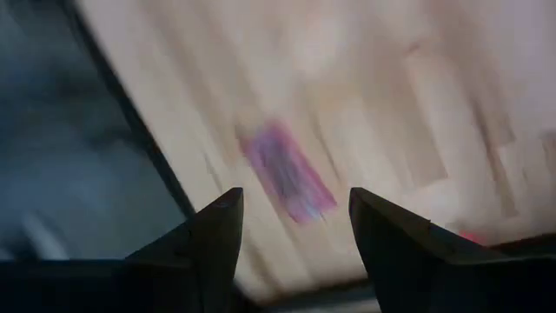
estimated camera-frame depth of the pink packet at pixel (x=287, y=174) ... 31 cm
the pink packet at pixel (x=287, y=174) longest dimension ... 12 cm
